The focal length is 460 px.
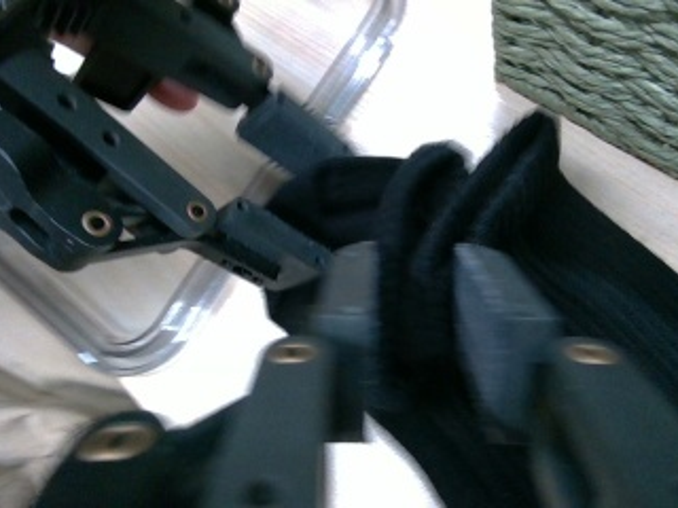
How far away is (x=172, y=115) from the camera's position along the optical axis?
0.682 ft

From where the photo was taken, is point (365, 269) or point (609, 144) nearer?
point (365, 269)

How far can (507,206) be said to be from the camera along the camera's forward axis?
0.11 metres

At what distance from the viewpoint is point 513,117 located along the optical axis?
160 mm

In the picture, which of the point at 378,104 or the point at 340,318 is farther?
the point at 378,104

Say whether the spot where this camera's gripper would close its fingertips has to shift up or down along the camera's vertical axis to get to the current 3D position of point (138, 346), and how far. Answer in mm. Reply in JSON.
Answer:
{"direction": "down", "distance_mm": 27}

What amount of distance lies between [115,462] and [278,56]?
180 millimetres

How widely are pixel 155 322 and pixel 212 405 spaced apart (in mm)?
40

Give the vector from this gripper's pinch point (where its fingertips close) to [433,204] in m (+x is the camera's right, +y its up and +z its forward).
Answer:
(0.006, 0.021, 0.002)

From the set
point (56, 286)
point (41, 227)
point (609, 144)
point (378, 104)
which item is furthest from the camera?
point (56, 286)

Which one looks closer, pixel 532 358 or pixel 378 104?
pixel 532 358

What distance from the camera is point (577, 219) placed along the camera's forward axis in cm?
13.3

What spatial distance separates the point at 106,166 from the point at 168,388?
100mm

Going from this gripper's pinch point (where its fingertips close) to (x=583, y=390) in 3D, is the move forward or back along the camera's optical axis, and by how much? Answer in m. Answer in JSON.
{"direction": "back", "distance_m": 0.053}

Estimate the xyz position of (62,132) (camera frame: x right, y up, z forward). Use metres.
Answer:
(-0.056, 0.025, 0.099)

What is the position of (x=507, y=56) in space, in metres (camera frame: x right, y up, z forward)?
(0.056, 0.066, 0.148)

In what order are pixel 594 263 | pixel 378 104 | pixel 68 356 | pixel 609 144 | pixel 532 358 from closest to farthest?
pixel 532 358 → pixel 594 263 → pixel 609 144 → pixel 378 104 → pixel 68 356

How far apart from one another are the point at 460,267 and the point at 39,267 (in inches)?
7.48

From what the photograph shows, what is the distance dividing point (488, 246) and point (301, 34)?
0.14 meters

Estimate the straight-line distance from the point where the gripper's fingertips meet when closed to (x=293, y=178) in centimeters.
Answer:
6.3

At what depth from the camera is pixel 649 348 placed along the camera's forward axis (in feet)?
0.35

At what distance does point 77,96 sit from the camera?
10.1cm

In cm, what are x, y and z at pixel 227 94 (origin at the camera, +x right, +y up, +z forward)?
(-3.4, 4.9, 14.5)

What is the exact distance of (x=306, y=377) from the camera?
6.3 cm

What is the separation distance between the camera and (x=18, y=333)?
0.825 ft

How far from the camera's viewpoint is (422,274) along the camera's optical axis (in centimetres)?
10.3

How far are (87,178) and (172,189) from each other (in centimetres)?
1.7
